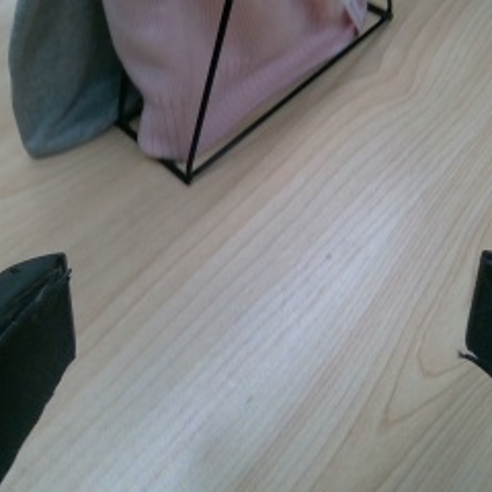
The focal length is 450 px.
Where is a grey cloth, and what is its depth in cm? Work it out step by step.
Position in the image: (66, 66)
Opposite edges: (11, 78), (119, 78)
Apparent span = 119 - 11 = 108 px
True span ≈ 6.2 cm
Depth = focal length * true span / apparent span = 450 * 6.2 / 108 = 25.8 cm
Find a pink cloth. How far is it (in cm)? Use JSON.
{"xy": [285, 33], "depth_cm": 26.1}
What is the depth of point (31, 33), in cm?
21.6
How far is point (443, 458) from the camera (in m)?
0.177
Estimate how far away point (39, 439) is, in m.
0.194
